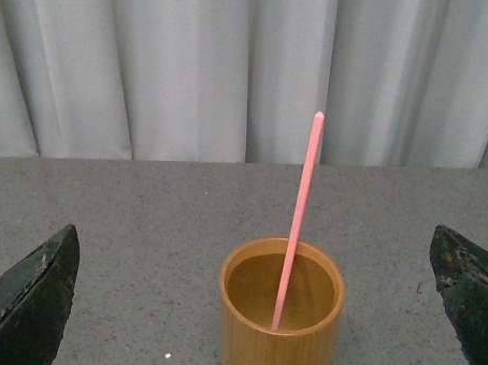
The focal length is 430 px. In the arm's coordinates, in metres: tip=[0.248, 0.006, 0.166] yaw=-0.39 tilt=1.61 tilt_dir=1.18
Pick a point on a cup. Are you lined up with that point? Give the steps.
Cup: pixel (286, 360)
Going straight down, the gripper lands: below the image
Gap right in the image ≈ 0.033 m
Gap up in the image ≈ 0.093 m
Image right, in the arm's axes = (cos(yaw), sin(yaw)) = (cos(-0.39), sin(-0.39)) = (0.925, -0.380)
Image up, in the arm's axes = (-sin(yaw), cos(yaw)) = (0.380, 0.925)
Move = gap right * image right + gap up * image up = 0.033 * (0.925, -0.380) + 0.093 * (0.380, 0.925) = (0.066, 0.073) m
Target = tip + move = (0.248, 0.006) + (0.066, 0.073) = (0.314, 0.079) m
Distance to move = sqrt(0.066^2 + 0.073^2) = 0.098 m
Lined up (within 0.02 m)? 0.098 >= 0.02, so no
